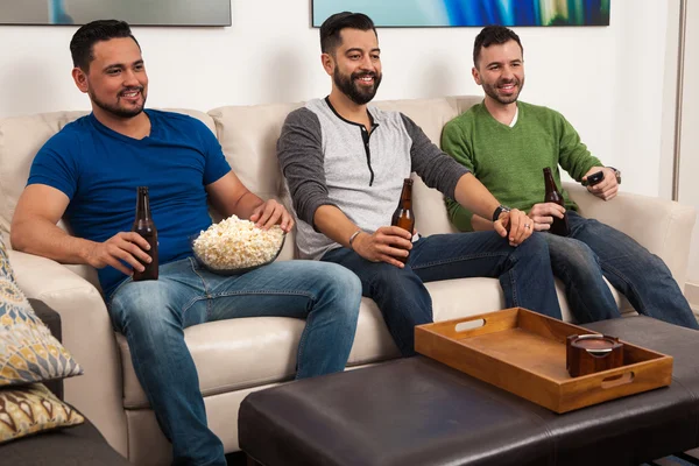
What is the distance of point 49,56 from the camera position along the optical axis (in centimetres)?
290

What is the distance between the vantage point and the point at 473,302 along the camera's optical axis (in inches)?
105

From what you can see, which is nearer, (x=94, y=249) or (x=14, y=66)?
(x=94, y=249)

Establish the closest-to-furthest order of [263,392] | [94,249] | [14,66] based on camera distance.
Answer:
[263,392]
[94,249]
[14,66]

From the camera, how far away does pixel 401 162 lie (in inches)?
118

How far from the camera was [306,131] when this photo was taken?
286 centimetres

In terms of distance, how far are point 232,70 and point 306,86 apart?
1.00ft

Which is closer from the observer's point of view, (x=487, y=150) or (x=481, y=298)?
(x=481, y=298)

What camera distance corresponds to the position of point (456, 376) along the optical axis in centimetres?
183

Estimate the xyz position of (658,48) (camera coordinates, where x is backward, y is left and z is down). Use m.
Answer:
(-4.26, -1.46, -0.87)

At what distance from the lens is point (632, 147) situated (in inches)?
168

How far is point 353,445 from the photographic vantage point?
1505 millimetres

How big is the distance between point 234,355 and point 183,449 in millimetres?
263

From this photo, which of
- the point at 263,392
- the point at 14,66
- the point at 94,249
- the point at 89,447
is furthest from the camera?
the point at 14,66

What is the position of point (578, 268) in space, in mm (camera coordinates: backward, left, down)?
(-2771, -702, 109)

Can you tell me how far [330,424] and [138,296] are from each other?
2.66ft

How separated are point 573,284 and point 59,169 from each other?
1.55 metres

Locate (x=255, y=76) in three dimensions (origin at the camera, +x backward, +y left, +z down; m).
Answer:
(-3.27, 0.34, -0.57)

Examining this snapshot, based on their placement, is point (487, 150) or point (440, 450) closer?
point (440, 450)

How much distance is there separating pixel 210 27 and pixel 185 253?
933mm

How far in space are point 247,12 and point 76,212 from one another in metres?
1.05

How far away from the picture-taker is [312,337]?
7.71 ft

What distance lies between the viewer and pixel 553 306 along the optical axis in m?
2.72
